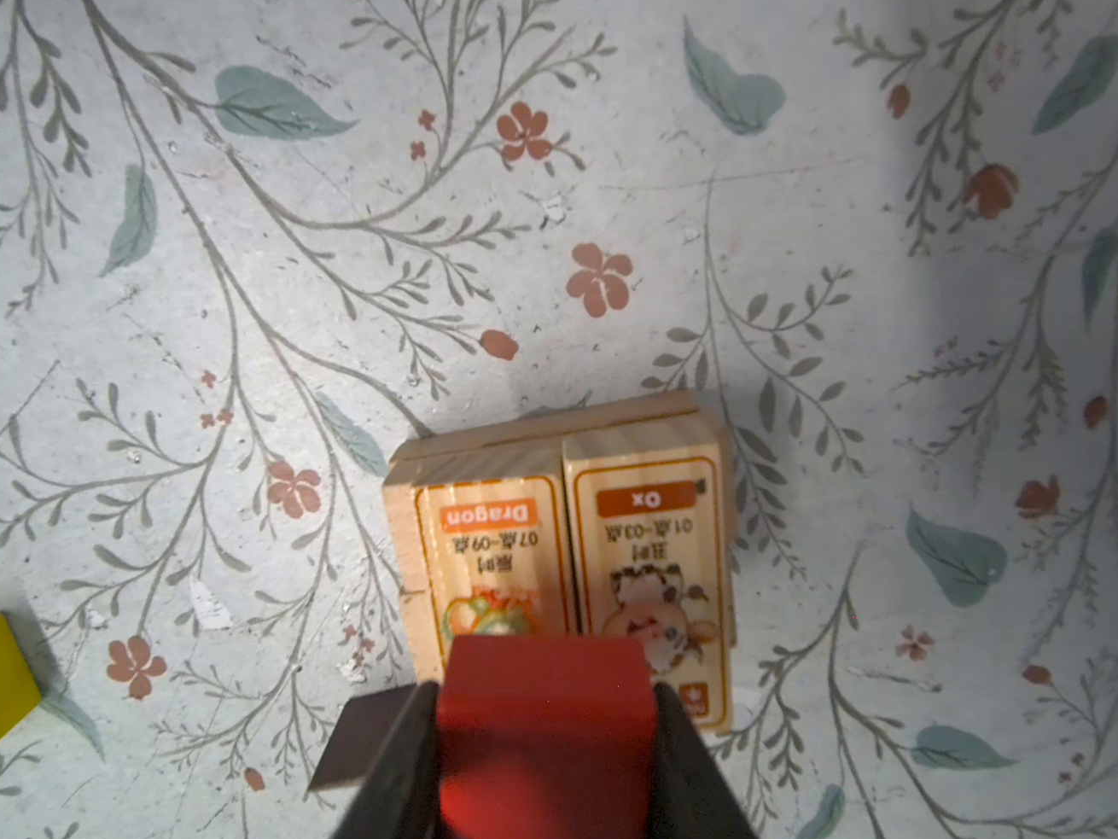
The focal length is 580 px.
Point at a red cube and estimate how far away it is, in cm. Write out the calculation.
Position in the image: (545, 714)
Endpoints: (439, 749), (651, 751)
Size in the image = sqrt((651 - 439)^2 + (751 - 749)^2) = 212 px
Real size ≈ 2.9 cm
Distance = focal length * real size / size in the image = 580 * 2.9 / 212 = 7.9 cm
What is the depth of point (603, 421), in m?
0.14
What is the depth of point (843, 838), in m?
0.18
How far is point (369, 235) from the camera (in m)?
0.14
